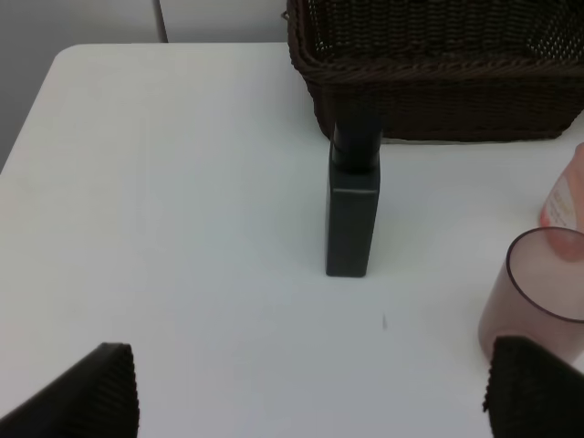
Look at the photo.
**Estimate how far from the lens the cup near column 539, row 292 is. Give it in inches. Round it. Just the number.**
15

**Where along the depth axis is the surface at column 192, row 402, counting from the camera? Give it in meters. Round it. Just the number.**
0.38

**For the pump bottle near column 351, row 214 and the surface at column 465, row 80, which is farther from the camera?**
surface at column 465, row 80

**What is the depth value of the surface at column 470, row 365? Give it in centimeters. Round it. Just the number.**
40

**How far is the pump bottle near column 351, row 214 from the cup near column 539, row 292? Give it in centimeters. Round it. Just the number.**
14

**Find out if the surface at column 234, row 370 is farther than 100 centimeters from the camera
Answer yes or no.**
no

